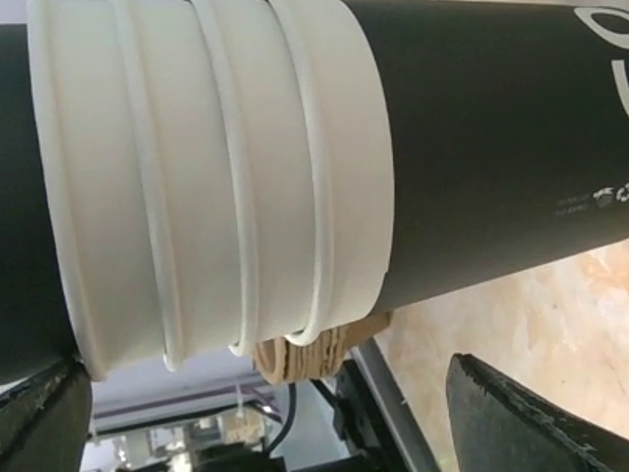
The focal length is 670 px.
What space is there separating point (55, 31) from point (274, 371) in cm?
29.9

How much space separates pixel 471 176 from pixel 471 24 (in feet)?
0.117

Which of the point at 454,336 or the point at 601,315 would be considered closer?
the point at 601,315

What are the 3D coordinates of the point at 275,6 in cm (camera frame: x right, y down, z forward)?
(-0.8, -4.5, 13.6)

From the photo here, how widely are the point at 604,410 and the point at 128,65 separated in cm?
19.7

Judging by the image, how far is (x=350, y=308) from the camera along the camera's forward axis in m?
0.149

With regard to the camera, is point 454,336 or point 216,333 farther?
point 454,336

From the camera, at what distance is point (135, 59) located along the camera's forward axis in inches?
4.62

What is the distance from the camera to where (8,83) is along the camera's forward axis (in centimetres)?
11.6

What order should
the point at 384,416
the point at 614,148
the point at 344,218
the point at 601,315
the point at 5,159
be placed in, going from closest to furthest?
1. the point at 5,159
2. the point at 344,218
3. the point at 614,148
4. the point at 601,315
5. the point at 384,416

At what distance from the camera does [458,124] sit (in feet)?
0.458

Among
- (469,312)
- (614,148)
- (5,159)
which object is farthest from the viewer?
(469,312)

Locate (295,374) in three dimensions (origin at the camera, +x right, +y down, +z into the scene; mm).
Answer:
(-11, 81, 389)

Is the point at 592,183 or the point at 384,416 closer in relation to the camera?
the point at 592,183

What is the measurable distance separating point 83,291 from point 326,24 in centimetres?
7.0

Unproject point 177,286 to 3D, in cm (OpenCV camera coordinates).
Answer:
(-2.6, 0.9, 12.4)

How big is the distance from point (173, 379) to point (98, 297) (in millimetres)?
684

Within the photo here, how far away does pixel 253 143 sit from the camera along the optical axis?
0.402ft

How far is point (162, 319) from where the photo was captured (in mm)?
129

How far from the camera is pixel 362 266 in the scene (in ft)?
0.462

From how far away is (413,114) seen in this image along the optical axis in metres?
0.136

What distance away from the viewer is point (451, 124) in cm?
13.9

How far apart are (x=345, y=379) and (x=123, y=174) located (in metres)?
0.400
